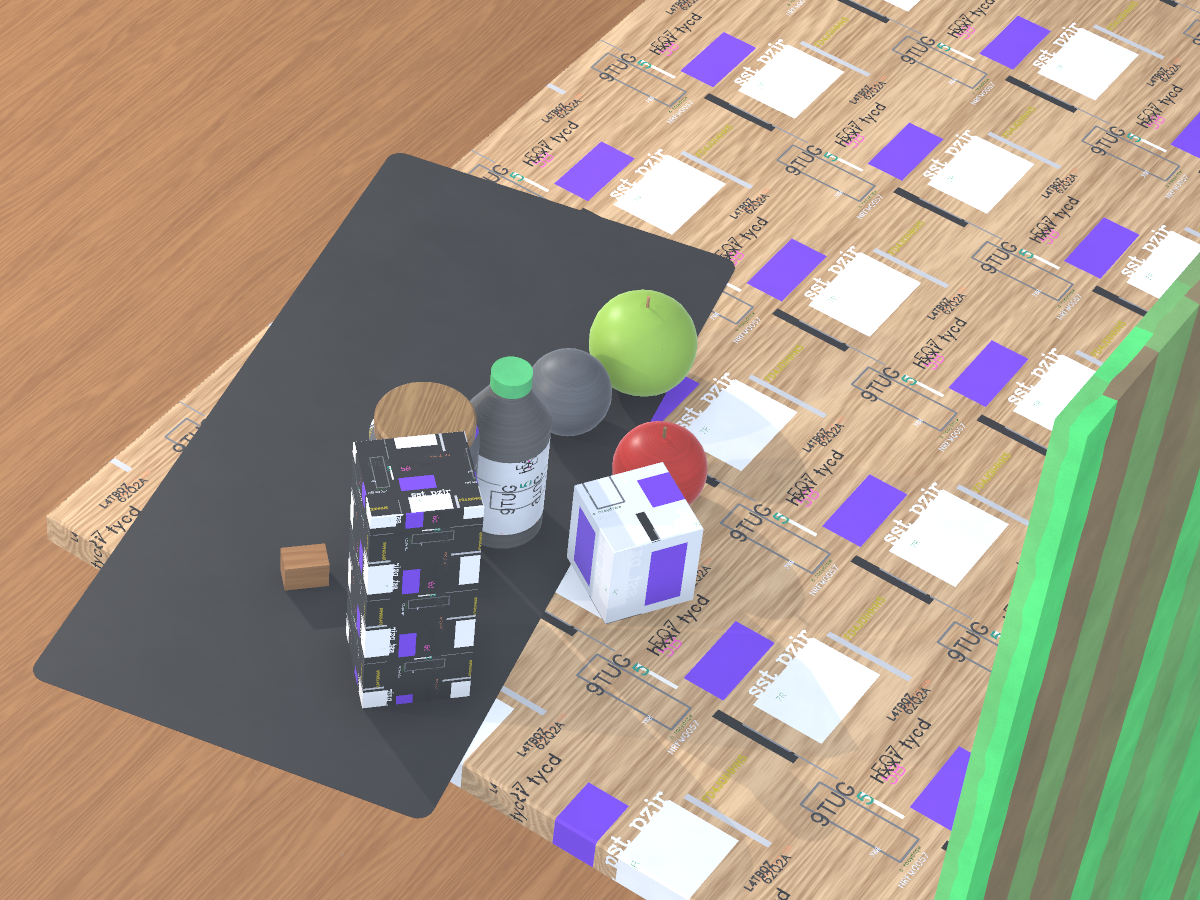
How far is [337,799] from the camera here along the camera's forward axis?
3.041 metres

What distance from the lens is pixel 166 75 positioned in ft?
12.244

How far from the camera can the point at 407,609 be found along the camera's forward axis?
2273 millimetres

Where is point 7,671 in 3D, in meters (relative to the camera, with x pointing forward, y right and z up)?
(3.115, -0.554, -0.207)

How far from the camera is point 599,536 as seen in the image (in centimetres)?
237.7

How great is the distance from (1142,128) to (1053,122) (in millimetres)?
77

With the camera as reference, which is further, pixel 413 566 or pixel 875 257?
pixel 875 257

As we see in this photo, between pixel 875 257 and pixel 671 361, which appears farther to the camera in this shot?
pixel 875 257

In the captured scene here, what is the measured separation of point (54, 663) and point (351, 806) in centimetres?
72.9

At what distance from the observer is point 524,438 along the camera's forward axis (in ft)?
7.813

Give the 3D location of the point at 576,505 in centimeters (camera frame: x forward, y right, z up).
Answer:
(240.7, -1.7, -4.0)

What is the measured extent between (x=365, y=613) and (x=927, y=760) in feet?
1.354

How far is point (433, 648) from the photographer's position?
2309mm

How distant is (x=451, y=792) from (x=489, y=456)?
737mm

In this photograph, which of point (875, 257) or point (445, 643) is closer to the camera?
point (445, 643)

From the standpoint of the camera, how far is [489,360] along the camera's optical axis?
2.594 metres

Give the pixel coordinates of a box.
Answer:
(634, 542)

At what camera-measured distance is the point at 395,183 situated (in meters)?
2.729
